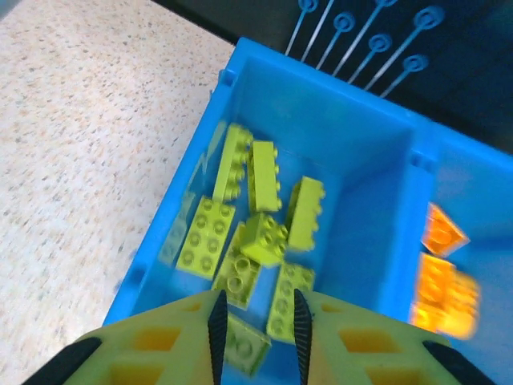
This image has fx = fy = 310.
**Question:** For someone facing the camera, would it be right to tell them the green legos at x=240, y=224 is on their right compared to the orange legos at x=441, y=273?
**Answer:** yes

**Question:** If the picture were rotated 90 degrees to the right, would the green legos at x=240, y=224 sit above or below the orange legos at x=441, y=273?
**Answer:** above

